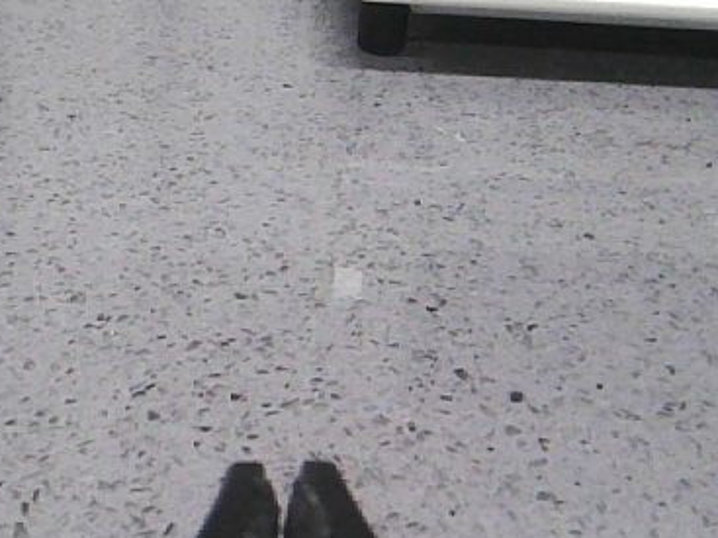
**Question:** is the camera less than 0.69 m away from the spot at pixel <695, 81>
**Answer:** Yep.

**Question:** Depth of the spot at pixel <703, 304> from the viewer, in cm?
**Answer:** Close to 23.3 cm.

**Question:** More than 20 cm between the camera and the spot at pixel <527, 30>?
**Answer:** Yep.

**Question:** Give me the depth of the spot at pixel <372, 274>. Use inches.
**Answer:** 9.2 in from the camera.

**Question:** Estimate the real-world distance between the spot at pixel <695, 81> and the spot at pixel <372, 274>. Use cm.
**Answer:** It comes to 16.8 cm.

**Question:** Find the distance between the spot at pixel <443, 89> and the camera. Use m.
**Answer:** I'd say 0.322 m.

